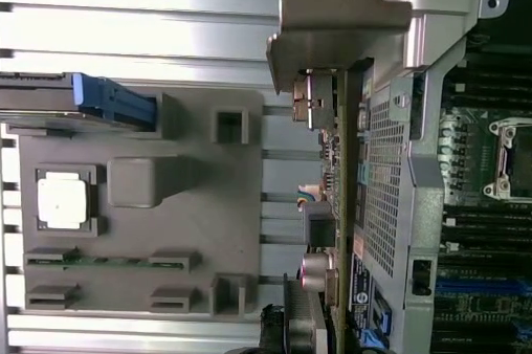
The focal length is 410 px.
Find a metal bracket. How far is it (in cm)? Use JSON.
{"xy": [334, 14], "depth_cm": 8.4}
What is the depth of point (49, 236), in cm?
37.7
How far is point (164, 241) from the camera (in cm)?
38.2
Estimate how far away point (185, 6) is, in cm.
36.6
